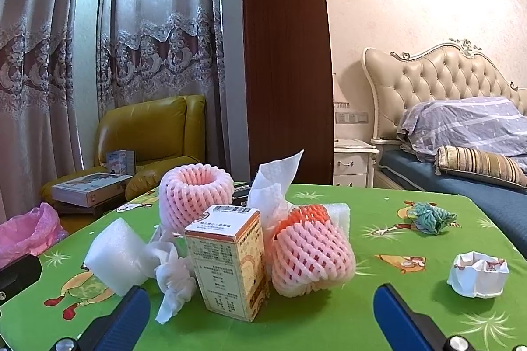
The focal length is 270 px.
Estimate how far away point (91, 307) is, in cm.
26.5
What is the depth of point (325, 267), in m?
0.227
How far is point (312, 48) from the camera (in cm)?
72.7
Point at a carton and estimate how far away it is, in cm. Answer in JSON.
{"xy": [226, 262], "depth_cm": 22.1}
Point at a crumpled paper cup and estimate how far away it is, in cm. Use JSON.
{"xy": [477, 275], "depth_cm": 21.2}
